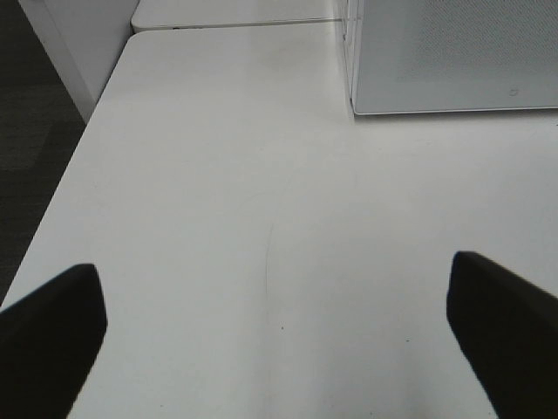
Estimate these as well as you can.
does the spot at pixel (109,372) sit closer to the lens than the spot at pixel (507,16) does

yes

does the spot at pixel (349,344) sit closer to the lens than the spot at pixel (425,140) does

yes

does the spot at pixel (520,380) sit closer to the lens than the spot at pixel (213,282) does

yes

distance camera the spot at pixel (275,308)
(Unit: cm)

38.9

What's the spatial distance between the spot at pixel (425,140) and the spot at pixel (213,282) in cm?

29.7

